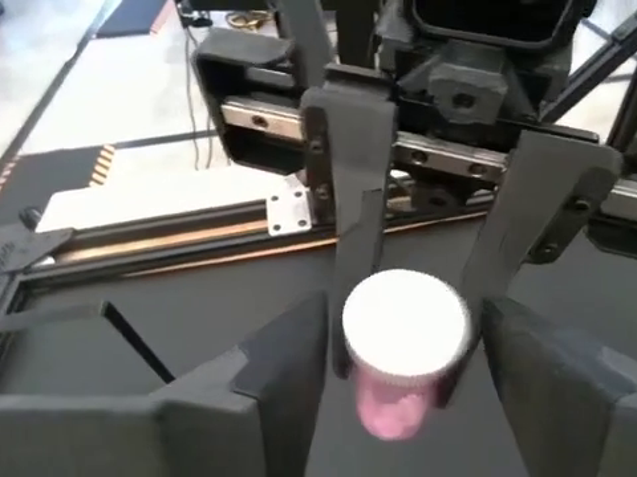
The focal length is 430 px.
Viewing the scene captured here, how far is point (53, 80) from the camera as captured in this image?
2940 millimetres

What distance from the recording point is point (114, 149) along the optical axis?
7.531 feet

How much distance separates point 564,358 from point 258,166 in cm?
14.8

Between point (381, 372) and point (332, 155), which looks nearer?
point (381, 372)

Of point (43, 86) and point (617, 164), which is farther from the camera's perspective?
point (43, 86)

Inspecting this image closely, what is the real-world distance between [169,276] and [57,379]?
143 millimetres

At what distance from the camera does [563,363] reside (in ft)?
0.212

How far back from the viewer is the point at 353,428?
363 millimetres

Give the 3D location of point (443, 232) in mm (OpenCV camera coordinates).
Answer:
(152, -7, 508)

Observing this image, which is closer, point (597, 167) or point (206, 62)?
point (597, 167)

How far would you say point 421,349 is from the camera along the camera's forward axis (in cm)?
8.8

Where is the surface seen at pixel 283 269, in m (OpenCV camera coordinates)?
(-0.039, 0.036, 0.498)

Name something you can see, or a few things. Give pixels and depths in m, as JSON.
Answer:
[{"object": "round white cap", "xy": [404, 321], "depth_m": 0.092}]

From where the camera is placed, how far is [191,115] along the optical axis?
2.451 m

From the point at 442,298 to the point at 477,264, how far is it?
0.028m

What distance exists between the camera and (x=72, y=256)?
21.28 inches

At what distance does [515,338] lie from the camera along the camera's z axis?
3.17 inches

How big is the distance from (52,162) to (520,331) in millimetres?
2592
